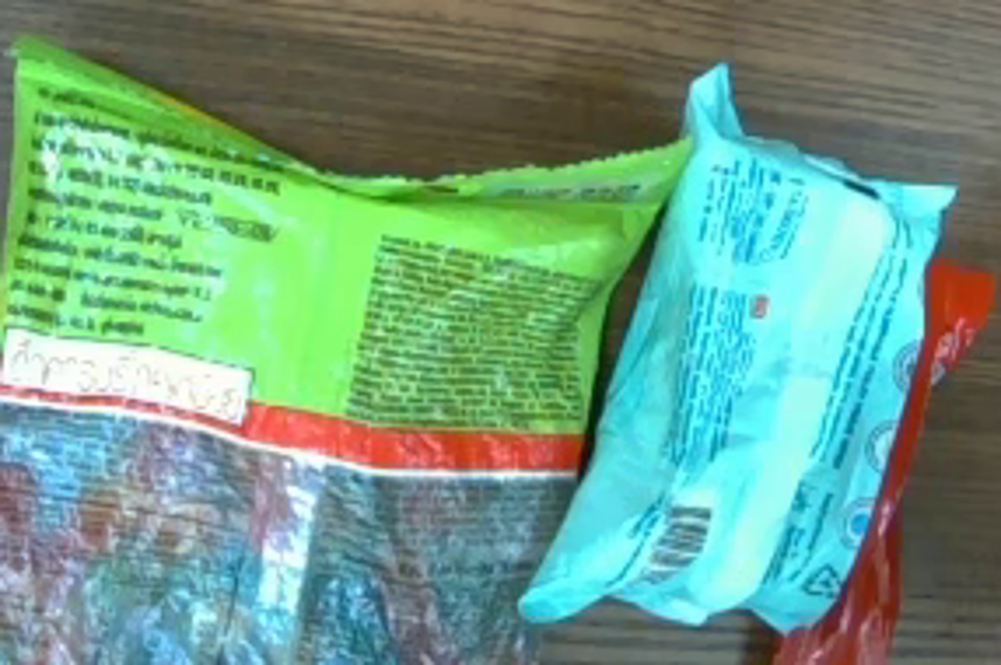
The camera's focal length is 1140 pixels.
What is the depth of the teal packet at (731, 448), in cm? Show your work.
Actual size ≈ 11.0 cm
Edges: (675, 619), (827, 160)
Size in pixels = √((827 - 675)² + (619 - 160)²) = 484 px
Distance = focal length × actual size / size in pixels = 1140 × 11.0 / 484 = 25.9 cm
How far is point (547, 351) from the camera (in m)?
0.248
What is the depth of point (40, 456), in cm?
22.9
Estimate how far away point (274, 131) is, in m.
0.255
